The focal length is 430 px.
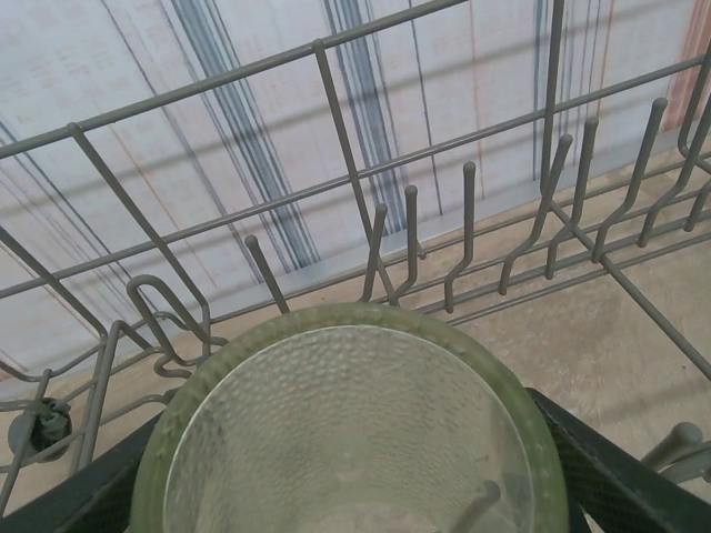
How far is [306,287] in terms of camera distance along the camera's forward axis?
1.131 ft

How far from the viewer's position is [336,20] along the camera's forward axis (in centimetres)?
25.7

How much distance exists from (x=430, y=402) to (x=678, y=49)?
15.23 inches

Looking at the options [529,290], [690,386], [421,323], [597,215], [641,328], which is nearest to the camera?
[421,323]

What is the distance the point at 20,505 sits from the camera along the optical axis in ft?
0.81

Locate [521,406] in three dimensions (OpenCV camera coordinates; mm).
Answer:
(30, 25, 76)

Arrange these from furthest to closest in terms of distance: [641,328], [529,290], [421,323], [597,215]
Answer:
[597,215]
[529,290]
[641,328]
[421,323]

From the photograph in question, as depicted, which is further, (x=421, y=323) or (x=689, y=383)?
(x=689, y=383)

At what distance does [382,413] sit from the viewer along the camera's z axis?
9.7cm

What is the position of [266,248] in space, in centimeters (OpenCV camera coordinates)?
(-6.7, -1.2, 34.3)

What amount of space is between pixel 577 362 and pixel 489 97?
0.640 feet

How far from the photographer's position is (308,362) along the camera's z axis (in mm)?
89

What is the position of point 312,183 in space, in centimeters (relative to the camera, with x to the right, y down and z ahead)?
(-2.8, -5.9, 32.0)

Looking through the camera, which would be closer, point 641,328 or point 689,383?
point 689,383

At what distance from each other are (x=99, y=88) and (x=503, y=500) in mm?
281

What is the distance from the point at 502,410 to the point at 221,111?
0.26m

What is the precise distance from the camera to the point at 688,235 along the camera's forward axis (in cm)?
26.0

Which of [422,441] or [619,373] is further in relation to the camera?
[619,373]

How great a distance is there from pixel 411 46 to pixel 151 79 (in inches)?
6.34

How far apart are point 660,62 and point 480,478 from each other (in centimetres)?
38.2

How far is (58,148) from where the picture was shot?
0.855ft

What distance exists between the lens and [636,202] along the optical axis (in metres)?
0.29

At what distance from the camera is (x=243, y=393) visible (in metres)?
0.09
